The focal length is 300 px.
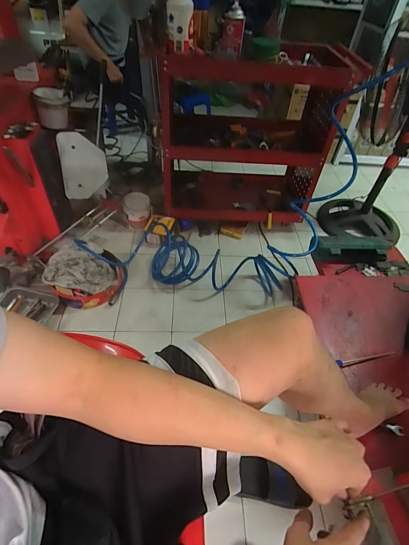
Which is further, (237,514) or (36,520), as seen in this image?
(237,514)

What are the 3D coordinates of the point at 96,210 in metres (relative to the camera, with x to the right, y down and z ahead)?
(-0.481, -0.275, 1.346)

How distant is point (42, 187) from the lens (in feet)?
3.695

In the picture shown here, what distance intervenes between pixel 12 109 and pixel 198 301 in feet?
3.241

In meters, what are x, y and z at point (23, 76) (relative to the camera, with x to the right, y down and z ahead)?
(-0.673, -0.730, 1.125)

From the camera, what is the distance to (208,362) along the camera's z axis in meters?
0.389

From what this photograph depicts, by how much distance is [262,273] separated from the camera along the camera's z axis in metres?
1.247

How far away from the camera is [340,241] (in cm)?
105.5

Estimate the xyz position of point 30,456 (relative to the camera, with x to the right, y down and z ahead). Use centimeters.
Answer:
(-19.7, 20.7, 34.2)

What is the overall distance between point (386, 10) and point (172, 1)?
1.169 m

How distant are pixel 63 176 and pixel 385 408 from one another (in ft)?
4.037

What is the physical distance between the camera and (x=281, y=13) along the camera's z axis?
1890mm

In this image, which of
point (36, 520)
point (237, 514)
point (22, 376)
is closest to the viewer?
point (22, 376)

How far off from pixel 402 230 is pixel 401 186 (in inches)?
13.44

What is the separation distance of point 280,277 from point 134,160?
1.153 metres

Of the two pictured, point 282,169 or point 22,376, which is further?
point 282,169

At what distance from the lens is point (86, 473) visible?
1.172 ft

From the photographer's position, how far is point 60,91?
114.0 centimetres

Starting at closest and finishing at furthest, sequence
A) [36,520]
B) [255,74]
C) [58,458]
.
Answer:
[36,520] < [58,458] < [255,74]

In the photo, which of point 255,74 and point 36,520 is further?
point 255,74

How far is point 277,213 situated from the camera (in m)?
1.418

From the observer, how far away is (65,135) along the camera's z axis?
1090 mm

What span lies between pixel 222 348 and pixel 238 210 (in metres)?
1.124
